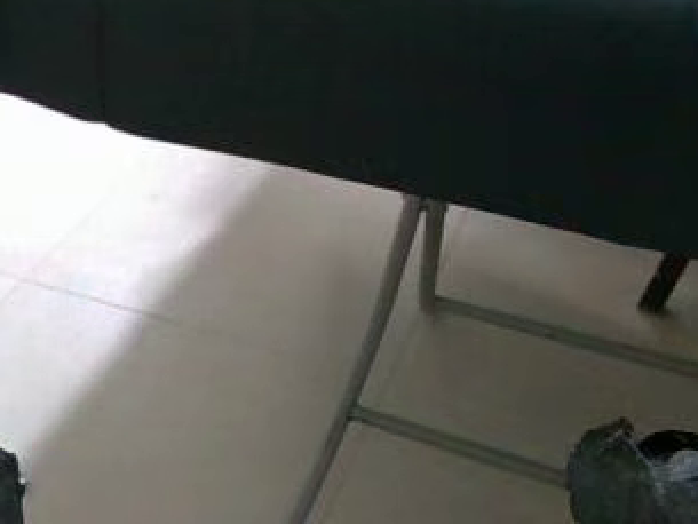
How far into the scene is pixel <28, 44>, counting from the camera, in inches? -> 16.7 inches
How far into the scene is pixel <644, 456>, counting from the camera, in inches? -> 3.6 inches
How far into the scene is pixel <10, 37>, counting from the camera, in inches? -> 16.8 inches
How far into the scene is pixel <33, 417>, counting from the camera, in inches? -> 41.8 inches
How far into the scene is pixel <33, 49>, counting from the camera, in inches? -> 16.7 inches
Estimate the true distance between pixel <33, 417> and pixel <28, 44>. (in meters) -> 0.735 meters
